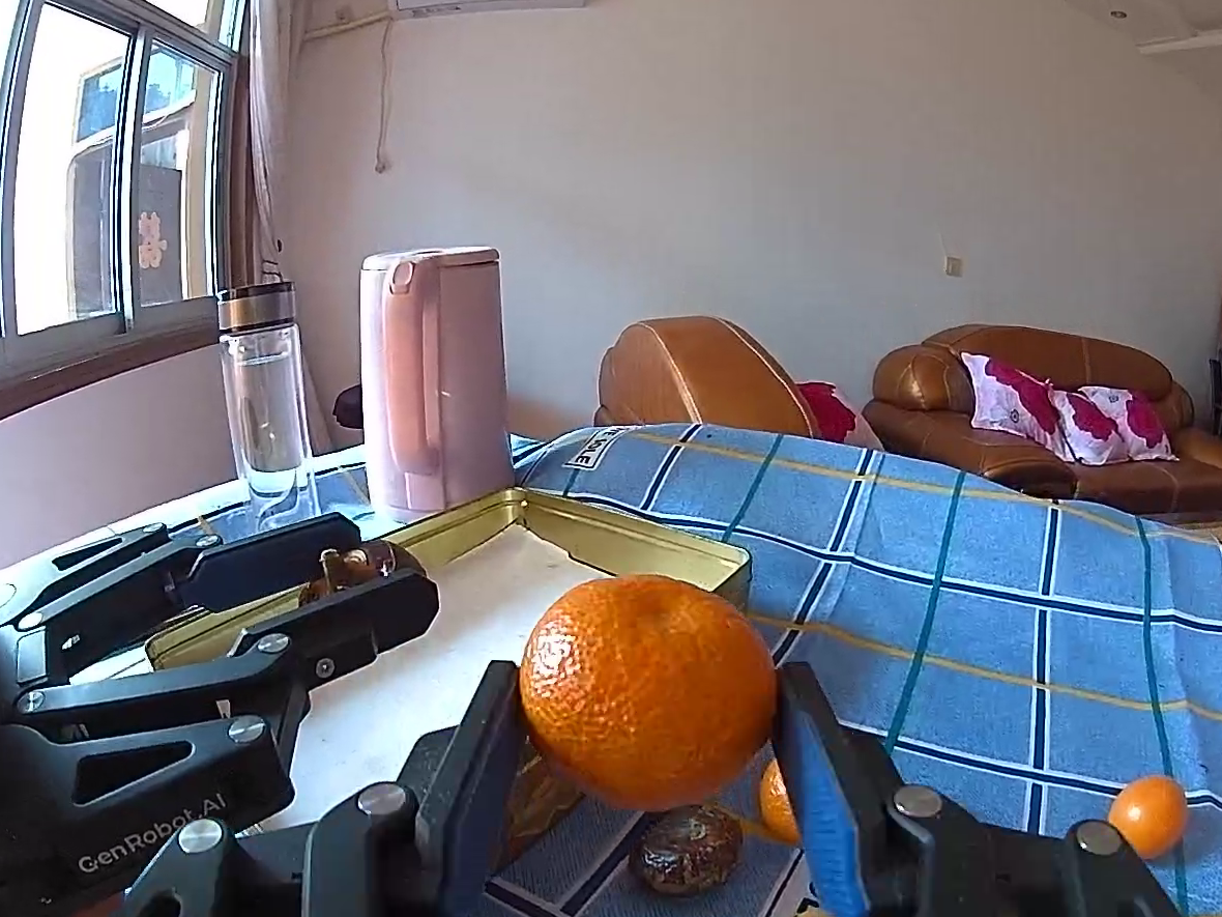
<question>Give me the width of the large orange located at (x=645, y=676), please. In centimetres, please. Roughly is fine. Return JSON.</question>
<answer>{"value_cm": 4}</answer>
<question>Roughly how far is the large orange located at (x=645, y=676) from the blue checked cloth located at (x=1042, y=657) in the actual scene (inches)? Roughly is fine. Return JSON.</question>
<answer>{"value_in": 13}</answer>
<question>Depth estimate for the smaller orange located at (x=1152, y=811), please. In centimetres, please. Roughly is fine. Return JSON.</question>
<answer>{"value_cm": 18}</answer>
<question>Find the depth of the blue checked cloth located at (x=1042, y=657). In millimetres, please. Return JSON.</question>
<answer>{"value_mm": 324}</answer>
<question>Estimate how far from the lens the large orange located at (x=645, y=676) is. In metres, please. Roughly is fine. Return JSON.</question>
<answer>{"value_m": 0.10}</answer>
